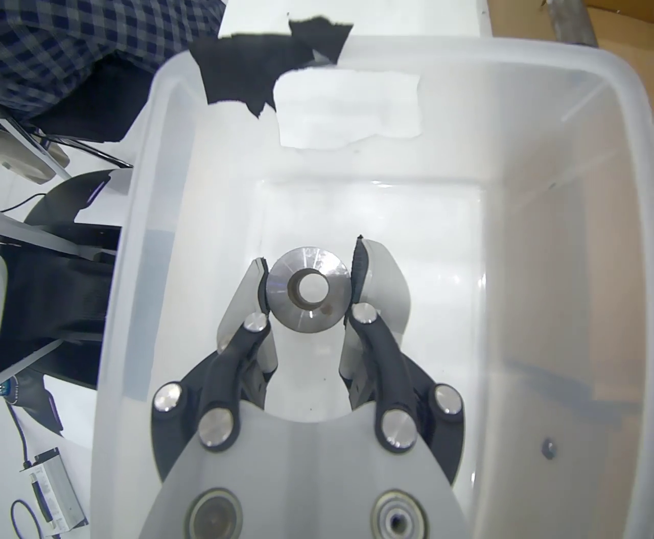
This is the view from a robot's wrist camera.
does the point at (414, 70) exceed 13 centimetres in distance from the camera no
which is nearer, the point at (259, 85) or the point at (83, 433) the point at (259, 85)
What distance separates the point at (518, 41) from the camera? approximately 7.9 centimetres
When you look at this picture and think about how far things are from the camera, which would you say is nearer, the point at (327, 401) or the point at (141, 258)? the point at (141, 258)
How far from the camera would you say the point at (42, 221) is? approximately 47.5 centimetres
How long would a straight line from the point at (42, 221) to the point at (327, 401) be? approximately 67.5 centimetres
